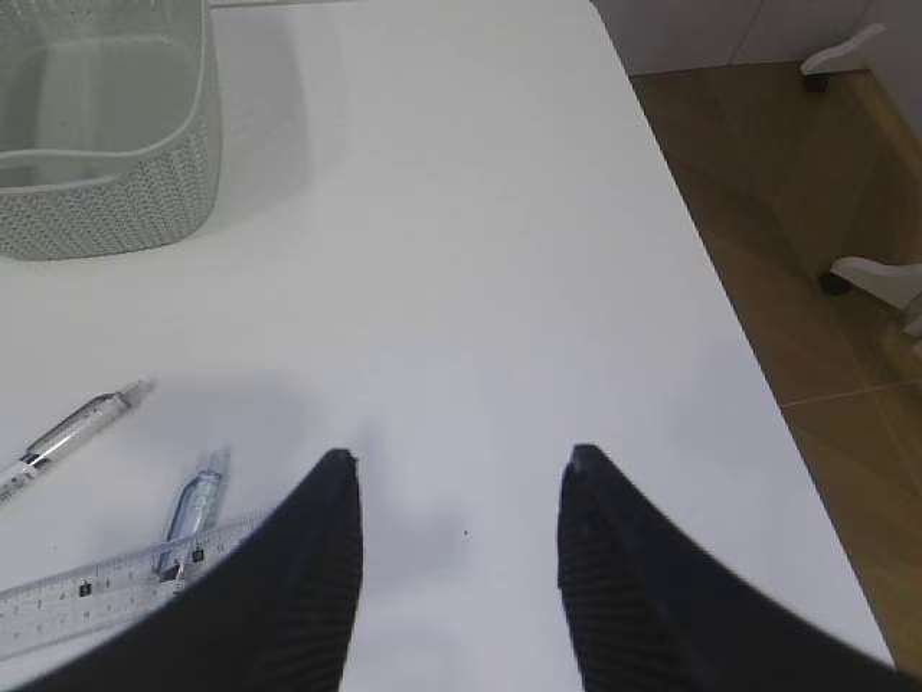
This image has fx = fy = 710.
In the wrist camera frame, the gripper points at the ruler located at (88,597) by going down.
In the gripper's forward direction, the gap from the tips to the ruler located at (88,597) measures 14.0 cm.
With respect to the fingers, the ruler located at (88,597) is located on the left.
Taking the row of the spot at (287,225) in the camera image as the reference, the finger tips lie below it.
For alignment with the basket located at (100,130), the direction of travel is left.
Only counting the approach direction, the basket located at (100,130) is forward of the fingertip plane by 36.0 cm.
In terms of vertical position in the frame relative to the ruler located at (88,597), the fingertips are further up.
